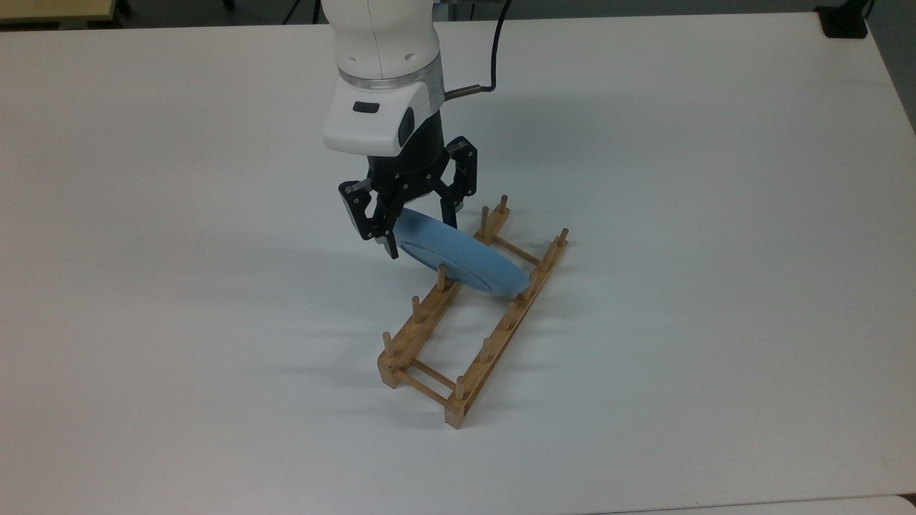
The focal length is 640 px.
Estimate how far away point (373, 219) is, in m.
0.645
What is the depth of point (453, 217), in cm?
68.1
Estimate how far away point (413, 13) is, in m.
0.478
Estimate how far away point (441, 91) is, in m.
0.551
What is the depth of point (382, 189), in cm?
60.9
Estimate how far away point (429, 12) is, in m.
0.498
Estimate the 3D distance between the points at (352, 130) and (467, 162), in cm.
17.1
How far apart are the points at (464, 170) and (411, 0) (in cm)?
21.0
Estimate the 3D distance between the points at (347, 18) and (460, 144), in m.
0.195
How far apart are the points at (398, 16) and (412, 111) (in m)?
0.074
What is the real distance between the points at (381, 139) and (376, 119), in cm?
1.8
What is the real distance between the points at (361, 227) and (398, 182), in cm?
5.8
